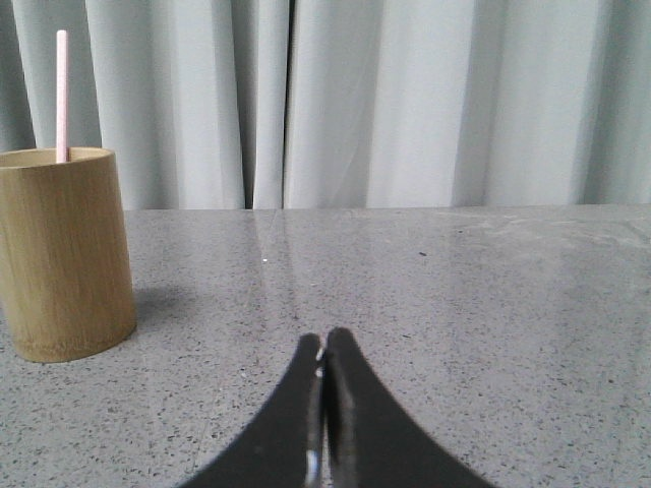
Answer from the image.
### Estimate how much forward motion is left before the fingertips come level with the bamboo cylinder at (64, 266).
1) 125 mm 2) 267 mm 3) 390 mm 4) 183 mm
4

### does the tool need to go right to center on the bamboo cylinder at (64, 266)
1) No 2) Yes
1

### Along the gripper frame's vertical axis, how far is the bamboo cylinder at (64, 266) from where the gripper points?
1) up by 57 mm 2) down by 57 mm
2

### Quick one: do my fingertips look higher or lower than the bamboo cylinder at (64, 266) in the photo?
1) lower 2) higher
1

